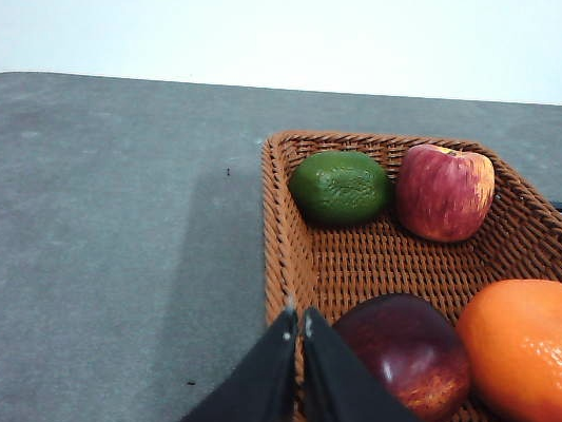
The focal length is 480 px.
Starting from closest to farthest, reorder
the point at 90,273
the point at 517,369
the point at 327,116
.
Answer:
the point at 517,369 → the point at 90,273 → the point at 327,116

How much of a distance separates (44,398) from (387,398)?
224mm

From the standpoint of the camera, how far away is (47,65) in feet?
2.303

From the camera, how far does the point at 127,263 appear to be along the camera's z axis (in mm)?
345

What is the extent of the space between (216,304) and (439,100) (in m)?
0.562

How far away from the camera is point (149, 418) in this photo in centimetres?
24.2

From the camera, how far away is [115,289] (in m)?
0.321

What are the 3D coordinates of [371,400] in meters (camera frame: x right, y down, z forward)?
(0.016, 0.032, 0.082)

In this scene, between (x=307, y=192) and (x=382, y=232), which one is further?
(x=382, y=232)

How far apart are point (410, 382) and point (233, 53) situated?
1.983 feet

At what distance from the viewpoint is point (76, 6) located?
26.07 inches

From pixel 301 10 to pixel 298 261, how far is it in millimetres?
499

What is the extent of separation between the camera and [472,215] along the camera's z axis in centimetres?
33.8

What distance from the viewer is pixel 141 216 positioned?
0.399 m

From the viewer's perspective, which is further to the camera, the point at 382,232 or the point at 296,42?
the point at 296,42

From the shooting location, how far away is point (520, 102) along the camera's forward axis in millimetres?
756

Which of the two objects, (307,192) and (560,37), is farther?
(560,37)

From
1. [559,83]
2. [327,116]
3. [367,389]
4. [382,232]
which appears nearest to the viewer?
[367,389]

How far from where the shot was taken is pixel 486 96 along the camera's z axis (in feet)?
2.459

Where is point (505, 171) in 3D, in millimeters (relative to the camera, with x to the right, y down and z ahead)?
(175, -31, 368)

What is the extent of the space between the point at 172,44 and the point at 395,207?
46.7cm

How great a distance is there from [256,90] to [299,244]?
0.455m

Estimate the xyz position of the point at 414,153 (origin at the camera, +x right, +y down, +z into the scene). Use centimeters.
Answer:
(10.0, -4.3, 35.3)
